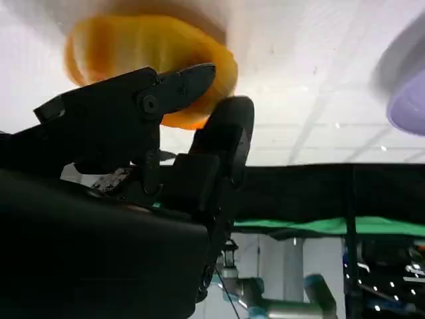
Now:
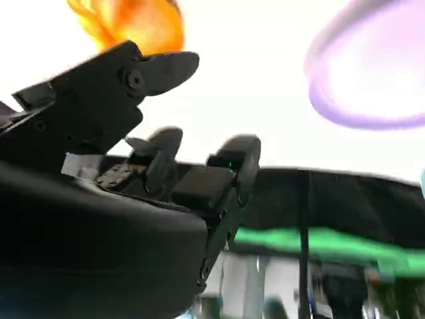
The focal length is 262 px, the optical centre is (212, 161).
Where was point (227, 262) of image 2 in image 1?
[262, 240]
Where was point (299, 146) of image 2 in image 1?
[354, 148]
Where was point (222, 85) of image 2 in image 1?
[260, 100]
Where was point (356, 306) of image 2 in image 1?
[399, 269]
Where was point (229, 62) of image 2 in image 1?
[271, 75]
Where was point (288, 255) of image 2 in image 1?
[330, 235]
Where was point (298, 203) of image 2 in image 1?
[341, 189]
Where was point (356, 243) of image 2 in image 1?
[411, 228]
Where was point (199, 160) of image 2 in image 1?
hidden
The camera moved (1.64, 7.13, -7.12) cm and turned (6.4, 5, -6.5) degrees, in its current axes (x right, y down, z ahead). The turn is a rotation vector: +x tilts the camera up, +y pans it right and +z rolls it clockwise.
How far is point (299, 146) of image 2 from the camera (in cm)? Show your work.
Match in image 1: (354, 148)
Lens distortion: small
Without the rotation = (354, 148) rotated by (-6.4, -5, 6.5) degrees = (325, 191)
Disparity in y = 191 - 146 = 45 px
Pixels from centre = 191 - 161 = 30 px
Depth = (focal length · move down - pixels from centre · move ahead) / disparity = (262 · 7.13 - 30 · (-7.12)) / 45 = (1868.06 - (-213.6)) / 45 = 2081.66 / 45 = 46.3 cm
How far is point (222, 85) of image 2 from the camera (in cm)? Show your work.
Match in image 1: (260, 100)
Lens distortion: small
Without the rotation = (260, 100) rotated by (-6.4, -5, 6.5) degrees = (241, 135)
Disparity in y = 135 - 85 = 50 px
Pixels from centre = 135 - 161 = -26 px
Depth = (focal length · move down - pixels from centre · move ahead) / disparity = (262 · 7.13 - (-26) · (-7.12)) / 50 = (1868.06 - 185.12) / 50 = 1682.94 / 50 = 33.7 cm
